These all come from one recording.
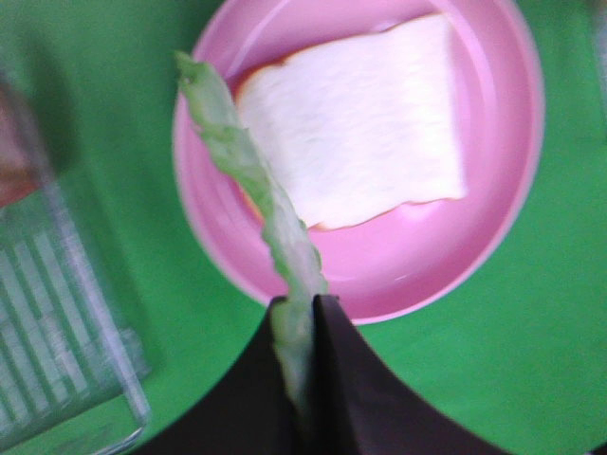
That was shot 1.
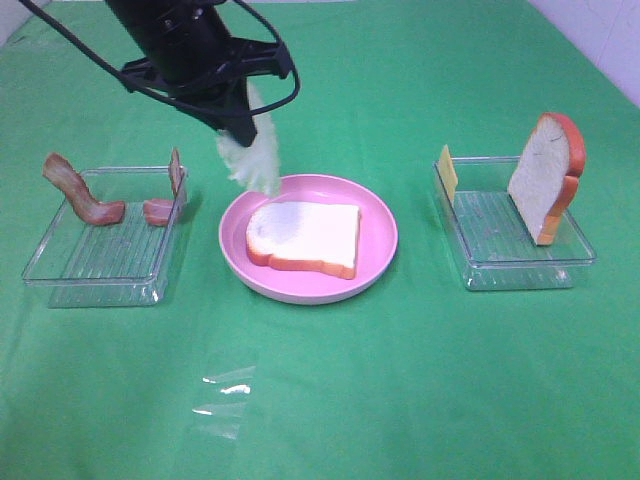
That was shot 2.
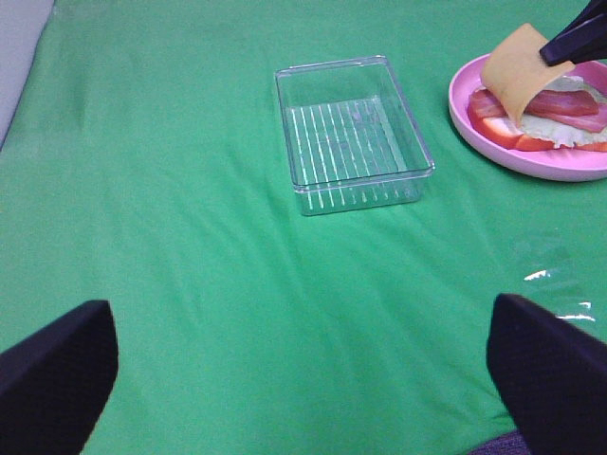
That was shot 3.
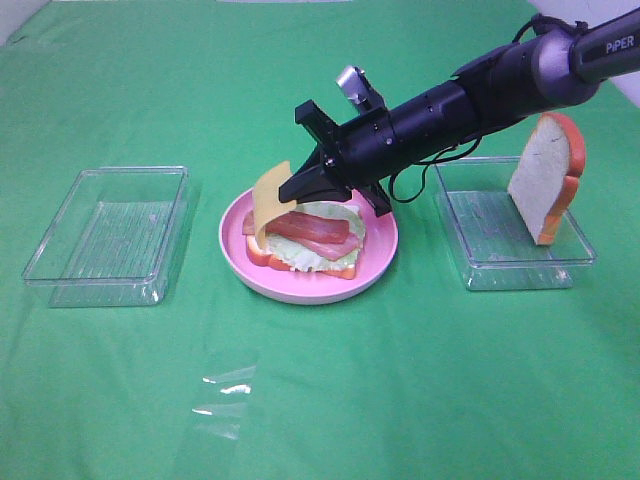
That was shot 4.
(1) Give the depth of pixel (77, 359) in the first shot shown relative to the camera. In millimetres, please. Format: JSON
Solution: {"estimate_mm": 268}
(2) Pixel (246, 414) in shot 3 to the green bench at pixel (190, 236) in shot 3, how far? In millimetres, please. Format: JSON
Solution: {"estimate_mm": 177}
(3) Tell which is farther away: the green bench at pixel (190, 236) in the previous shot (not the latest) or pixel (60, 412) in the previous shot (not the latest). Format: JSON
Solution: {"estimate": "green bench at pixel (190, 236) in the previous shot (not the latest)"}
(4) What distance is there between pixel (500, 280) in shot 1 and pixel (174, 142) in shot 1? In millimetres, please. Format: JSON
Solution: {"estimate_mm": 250}
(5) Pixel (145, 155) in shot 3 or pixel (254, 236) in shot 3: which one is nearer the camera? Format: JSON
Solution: {"estimate": "pixel (254, 236) in shot 3"}
